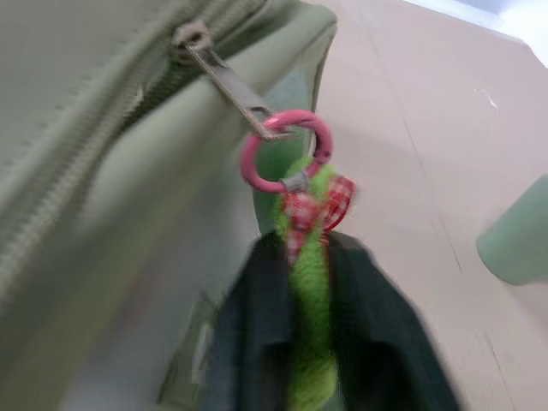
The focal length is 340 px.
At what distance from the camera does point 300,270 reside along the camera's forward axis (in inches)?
3.07

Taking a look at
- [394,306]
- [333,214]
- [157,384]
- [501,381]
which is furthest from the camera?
[501,381]

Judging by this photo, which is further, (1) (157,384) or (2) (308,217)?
(1) (157,384)

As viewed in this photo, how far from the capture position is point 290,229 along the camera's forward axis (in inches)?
3.31

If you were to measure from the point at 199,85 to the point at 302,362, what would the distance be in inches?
2.75

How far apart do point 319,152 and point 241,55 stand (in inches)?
1.43

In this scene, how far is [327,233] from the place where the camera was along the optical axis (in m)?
0.085

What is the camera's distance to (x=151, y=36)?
8.0 cm

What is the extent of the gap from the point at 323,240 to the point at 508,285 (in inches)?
9.79

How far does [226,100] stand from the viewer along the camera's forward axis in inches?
3.41

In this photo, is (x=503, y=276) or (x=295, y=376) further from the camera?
(x=503, y=276)

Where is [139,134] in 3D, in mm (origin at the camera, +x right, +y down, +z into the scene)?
(-30, -16, 77)

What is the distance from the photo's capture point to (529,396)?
0.207 m

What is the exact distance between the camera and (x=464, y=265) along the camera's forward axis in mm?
258

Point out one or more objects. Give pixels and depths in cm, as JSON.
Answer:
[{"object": "fuzzy keychain", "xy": [310, 283], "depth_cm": 7.6}]

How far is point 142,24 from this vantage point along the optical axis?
0.080 m

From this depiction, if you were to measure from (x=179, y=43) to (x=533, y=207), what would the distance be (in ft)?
0.830

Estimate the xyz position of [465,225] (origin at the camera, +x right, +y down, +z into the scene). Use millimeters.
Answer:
(166, 17, 285)
